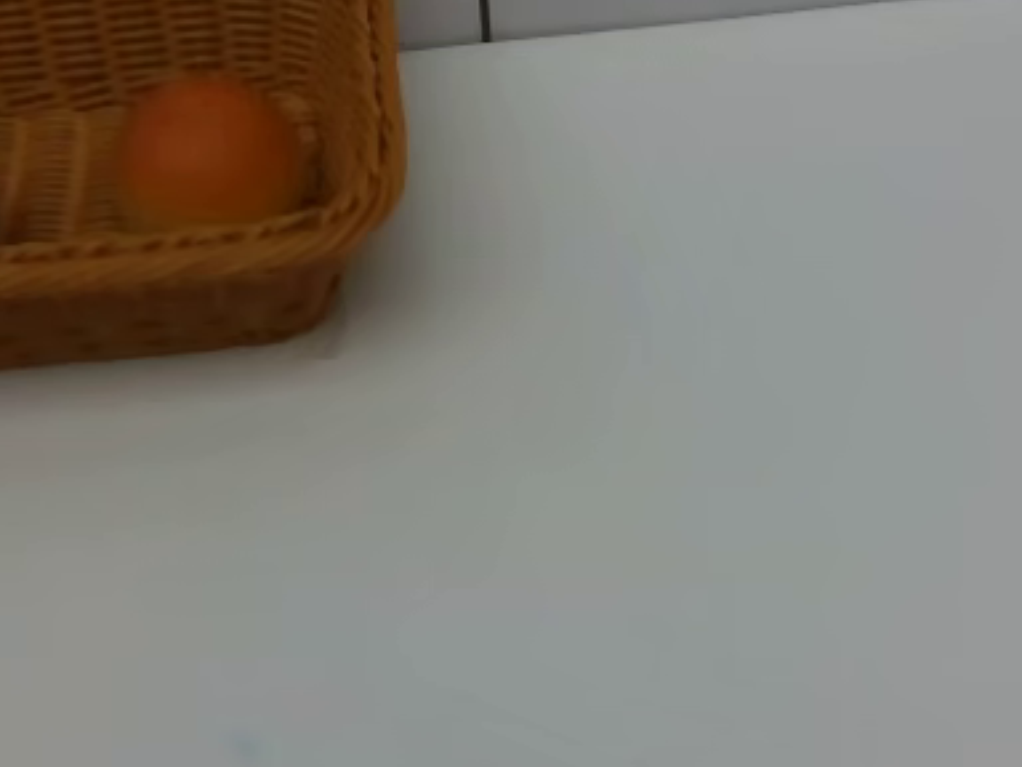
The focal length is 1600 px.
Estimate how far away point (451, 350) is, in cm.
54.9
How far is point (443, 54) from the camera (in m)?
0.68
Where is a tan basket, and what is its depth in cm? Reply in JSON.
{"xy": [22, 51], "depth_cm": 62.9}
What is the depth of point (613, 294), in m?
0.56
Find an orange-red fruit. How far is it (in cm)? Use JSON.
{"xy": [214, 153], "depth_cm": 54.2}
